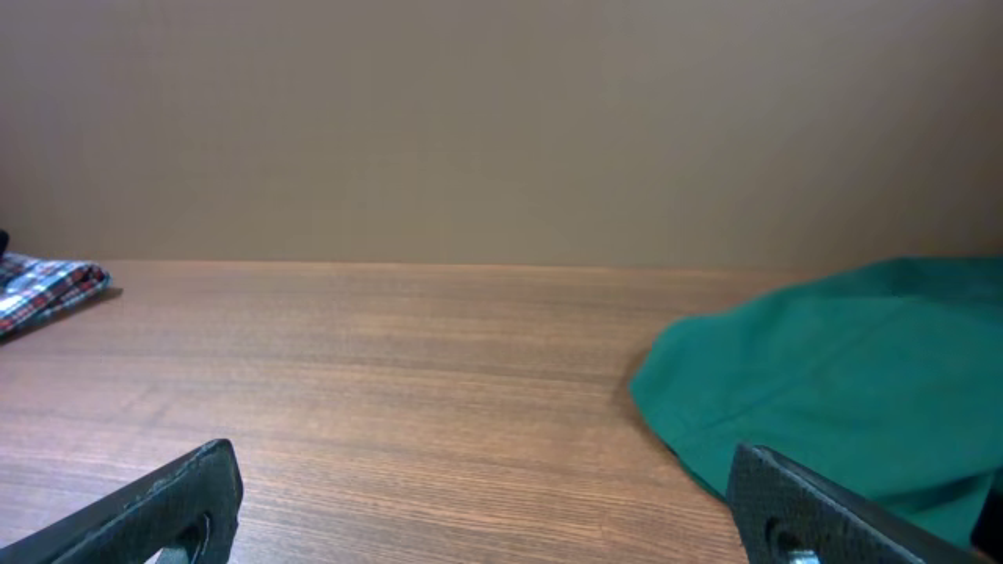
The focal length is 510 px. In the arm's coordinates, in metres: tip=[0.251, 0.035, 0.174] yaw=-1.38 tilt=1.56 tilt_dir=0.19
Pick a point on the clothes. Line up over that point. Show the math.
Clothes: pixel (829, 390)
Where the gripper would land: below the image
Offset right in the image ≈ 0.207 m
Offset up in the image ≈ 0.198 m
Image right, in the arm's axes = (cos(yaw), sin(yaw)) = (cos(-1.38), sin(-1.38)) = (0.190, -0.982)
Image up, in the arm's axes = (-sin(yaw), cos(yaw)) = (0.982, 0.190)
Move = offset right · image right + offset up · image up = 0.207 · (0.190, -0.982) + 0.198 · (0.982, 0.190) = (0.234, -0.166) m
New position = tip + move = (0.251, 0.035) + (0.234, -0.166) = (0.485, -0.131) m
Distance to move = √(0.234² + (-0.166)²) = 0.287 m
Lined up before moving (within 0.02 m)? 0.287 ≥ 0.02, so no
